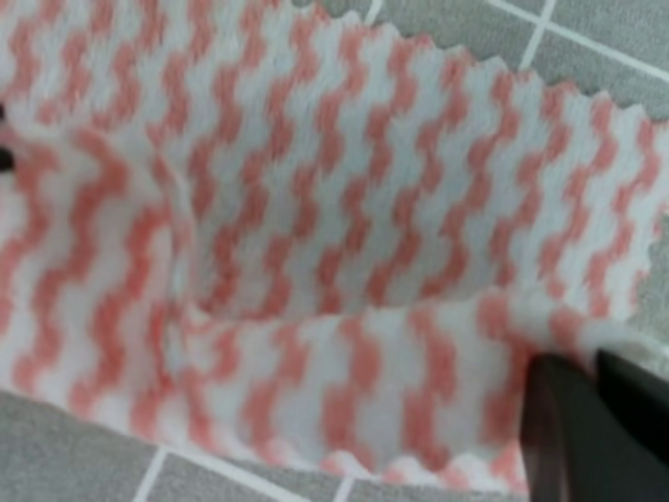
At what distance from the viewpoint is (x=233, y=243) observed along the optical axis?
18.4 centimetres

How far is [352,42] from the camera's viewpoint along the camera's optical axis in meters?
0.190

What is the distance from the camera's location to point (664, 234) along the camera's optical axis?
0.612ft

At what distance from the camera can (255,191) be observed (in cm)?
18.1

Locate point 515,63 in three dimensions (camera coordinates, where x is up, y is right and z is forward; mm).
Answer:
(62, 58, 193)

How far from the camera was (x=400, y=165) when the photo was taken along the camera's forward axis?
185mm

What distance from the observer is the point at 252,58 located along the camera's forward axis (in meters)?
0.187

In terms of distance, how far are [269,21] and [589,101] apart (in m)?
0.098

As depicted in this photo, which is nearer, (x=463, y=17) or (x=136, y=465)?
(x=136, y=465)

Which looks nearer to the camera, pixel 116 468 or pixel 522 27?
pixel 116 468

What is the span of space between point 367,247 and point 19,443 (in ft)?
0.351

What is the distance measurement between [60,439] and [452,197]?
0.127 metres

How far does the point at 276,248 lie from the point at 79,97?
0.070m

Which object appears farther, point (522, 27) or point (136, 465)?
point (522, 27)

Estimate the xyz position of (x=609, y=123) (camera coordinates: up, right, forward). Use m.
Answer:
(0.043, 0.085, 0.190)

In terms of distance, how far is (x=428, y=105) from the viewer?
0.189 meters

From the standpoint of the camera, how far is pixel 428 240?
182mm

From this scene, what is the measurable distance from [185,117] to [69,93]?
33 millimetres

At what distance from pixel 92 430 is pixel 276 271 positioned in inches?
2.54

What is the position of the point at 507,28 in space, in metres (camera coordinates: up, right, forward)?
(0.073, 0.056, 0.194)

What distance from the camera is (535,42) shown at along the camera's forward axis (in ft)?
0.637
